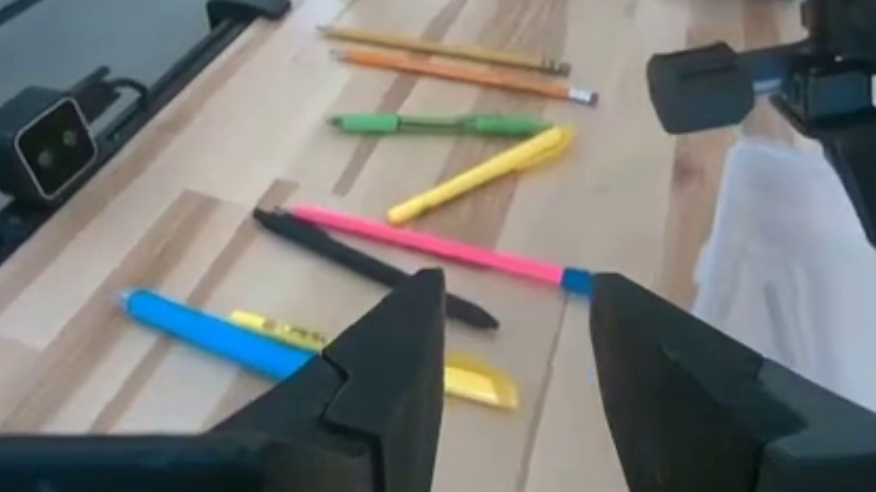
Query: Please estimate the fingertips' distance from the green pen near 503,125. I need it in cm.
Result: roughly 32.8 centimetres
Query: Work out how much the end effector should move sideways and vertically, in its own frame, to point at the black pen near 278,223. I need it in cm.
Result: Go 10.5 centimetres left and 9.4 centimetres down.
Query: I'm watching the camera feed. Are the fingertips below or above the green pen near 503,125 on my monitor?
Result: In the image, the fingertips are below the green pen near 503,125.
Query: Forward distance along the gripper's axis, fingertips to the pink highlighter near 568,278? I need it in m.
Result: Looks like 0.209 metres.
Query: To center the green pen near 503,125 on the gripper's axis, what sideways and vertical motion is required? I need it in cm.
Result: Move the gripper 1.8 centimetres right and 6.5 centimetres down.
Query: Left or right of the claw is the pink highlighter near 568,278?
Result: Right, judging by the image.
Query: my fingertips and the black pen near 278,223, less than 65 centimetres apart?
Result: Yes
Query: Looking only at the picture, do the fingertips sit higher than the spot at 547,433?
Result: Yes.
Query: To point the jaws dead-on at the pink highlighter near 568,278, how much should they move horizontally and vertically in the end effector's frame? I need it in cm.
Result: Go 4.5 centimetres right and 11.2 centimetres down.
